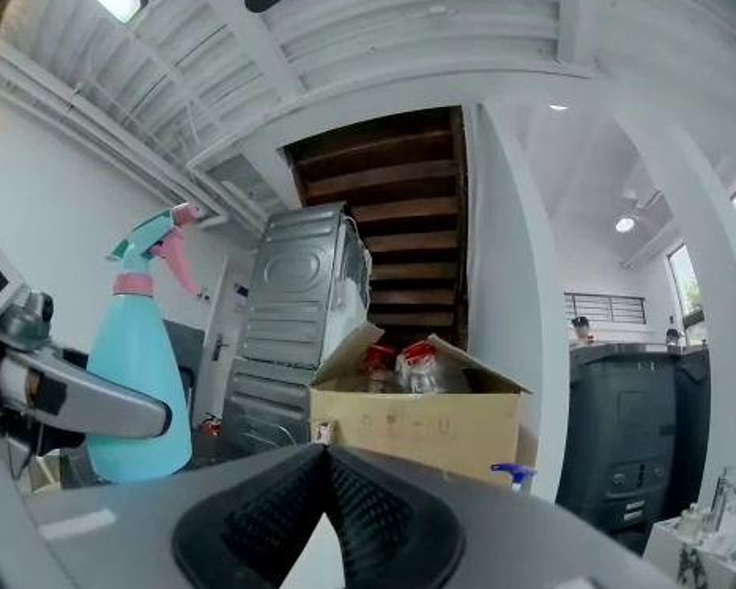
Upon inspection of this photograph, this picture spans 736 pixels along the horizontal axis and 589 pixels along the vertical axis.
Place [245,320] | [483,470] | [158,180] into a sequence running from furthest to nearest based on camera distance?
[158,180] > [245,320] > [483,470]

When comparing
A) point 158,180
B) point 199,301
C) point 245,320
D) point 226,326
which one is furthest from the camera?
point 226,326

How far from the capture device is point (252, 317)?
1070mm

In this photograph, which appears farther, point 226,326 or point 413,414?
point 226,326

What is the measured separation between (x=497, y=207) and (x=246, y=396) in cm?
164.1

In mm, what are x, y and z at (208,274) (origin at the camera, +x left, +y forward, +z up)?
(1770, 2331, 273)

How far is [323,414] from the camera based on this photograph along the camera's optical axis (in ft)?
1.887

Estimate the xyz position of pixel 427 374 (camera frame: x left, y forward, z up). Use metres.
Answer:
(-0.206, 0.769, -0.260)

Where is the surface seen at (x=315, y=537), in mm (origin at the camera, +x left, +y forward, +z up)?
(73, 277, -417)

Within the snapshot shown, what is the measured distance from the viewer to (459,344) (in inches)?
95.78

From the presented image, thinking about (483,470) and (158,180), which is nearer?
(483,470)

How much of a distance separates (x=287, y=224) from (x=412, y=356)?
92.7 cm

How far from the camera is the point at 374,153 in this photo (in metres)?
1.667

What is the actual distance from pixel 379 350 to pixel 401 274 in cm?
129.4

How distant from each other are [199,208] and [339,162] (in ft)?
4.757

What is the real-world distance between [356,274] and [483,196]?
112.1 cm

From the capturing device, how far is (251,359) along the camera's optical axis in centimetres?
99.4

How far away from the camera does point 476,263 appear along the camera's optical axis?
2057mm

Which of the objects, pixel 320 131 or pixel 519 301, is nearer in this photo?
pixel 519 301

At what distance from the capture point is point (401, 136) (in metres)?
1.548

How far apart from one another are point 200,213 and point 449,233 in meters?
2.331

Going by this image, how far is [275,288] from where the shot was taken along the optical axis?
43.21 inches

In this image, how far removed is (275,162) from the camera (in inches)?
65.36
